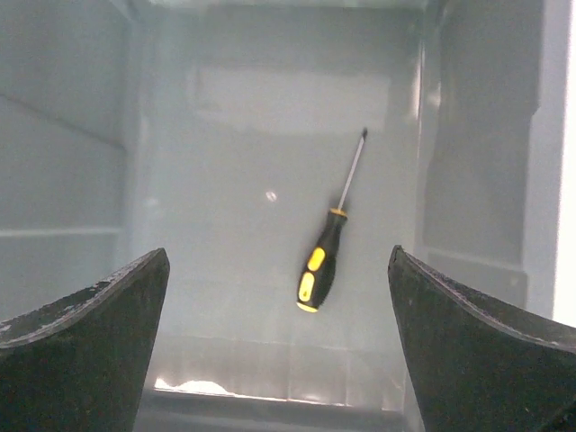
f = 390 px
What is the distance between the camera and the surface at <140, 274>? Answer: 118 mm.
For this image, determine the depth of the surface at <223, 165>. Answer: 341 mm.
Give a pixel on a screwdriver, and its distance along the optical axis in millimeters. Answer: <326, 247>, 321 mm
